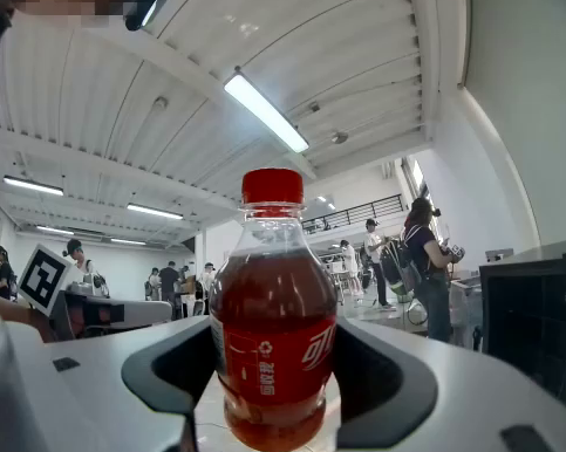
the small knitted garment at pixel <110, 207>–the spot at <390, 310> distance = Not found
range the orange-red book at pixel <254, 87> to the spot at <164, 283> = No orange-red book in this image
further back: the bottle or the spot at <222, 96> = The spot at <222, 96>
